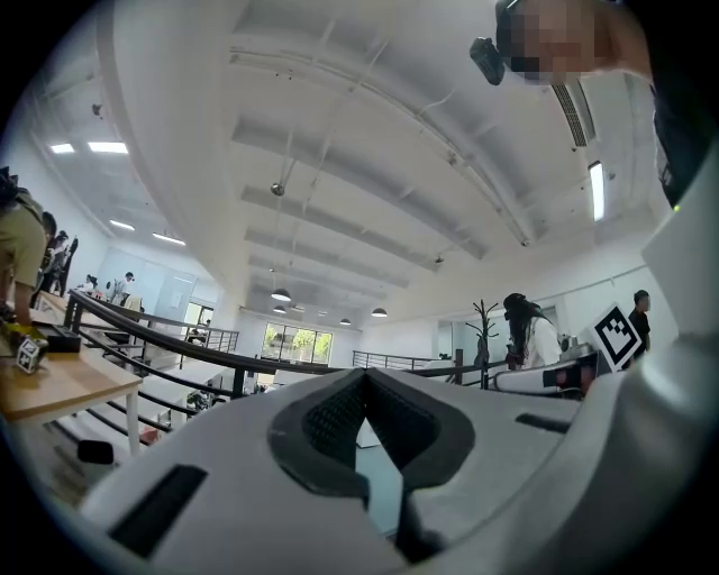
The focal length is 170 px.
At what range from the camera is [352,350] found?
20.470 feet

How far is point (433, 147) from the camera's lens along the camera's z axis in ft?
5.63

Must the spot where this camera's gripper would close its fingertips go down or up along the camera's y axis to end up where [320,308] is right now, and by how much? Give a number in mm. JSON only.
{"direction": "down", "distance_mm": 822}

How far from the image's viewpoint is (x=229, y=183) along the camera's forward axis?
7.637ft

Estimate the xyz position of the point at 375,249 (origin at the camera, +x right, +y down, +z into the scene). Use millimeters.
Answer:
(361, -985, 4514)

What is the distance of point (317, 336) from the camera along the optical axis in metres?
6.16

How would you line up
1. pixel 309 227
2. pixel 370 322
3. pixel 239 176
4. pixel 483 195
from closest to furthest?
pixel 483 195
pixel 239 176
pixel 309 227
pixel 370 322

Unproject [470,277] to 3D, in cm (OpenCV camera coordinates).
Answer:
(311.7, -24.0, 443.5)

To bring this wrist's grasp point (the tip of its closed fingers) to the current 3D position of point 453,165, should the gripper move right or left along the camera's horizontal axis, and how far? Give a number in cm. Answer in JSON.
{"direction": "right", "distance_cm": 121.7}

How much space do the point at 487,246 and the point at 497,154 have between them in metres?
2.72

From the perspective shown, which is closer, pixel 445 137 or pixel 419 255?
pixel 445 137

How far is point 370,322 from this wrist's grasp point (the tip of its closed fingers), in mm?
6555

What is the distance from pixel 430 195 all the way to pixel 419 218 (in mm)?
476

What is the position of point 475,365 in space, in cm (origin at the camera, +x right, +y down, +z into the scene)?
(115.2, 80.9, 144.8)

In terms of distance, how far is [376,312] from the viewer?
18.259ft

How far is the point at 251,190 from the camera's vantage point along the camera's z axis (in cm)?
290.4

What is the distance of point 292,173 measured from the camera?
251.7 centimetres

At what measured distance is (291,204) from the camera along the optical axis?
3.33 m

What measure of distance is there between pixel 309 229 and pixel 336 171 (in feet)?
6.17

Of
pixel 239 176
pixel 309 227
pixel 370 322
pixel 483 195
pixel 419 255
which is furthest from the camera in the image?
pixel 370 322

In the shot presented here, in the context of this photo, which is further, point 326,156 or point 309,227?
point 309,227

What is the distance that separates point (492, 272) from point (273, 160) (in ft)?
18.34

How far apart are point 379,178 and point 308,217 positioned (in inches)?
69.77

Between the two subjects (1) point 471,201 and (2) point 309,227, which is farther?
(2) point 309,227

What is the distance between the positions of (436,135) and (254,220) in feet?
13.44

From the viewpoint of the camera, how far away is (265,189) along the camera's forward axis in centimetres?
289.3

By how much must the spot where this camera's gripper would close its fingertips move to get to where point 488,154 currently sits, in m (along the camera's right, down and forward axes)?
(1.680, -1.829, 1.508)
